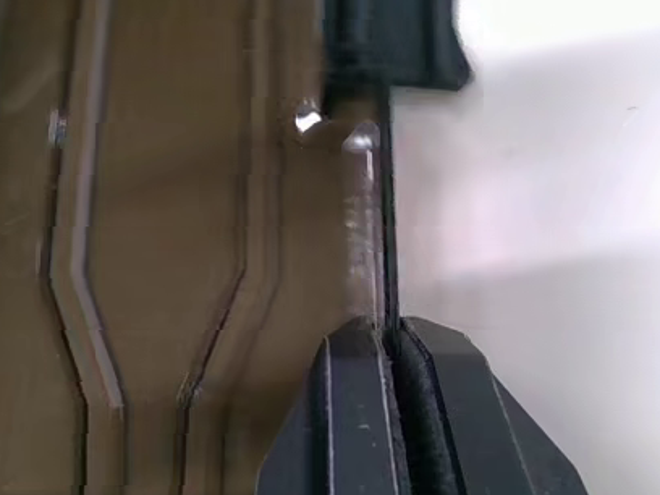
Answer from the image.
### Checking: how far is the brown lid seen at (110, 240) from my camera right now? Round it.
11 cm

### How far is the surface at (427, 486) from where the picture was taken? Round it.
7 cm

### What's the camera's distance to the surface at (109, 283)? Round it.
10 cm

### I'm wondering how far the brown lid seen at (110, 240) is from the surface at (427, 486). Round it.
7 cm

### Checking: how far is the surface at (610, 246) from my camera right now? Round it.
12 cm

### whats closer to the camera the surface at (148, 461) or the surface at (636, 105)
the surface at (148, 461)

### I want to know how far the surface at (73, 291) is from the camera. Round it.
10 cm

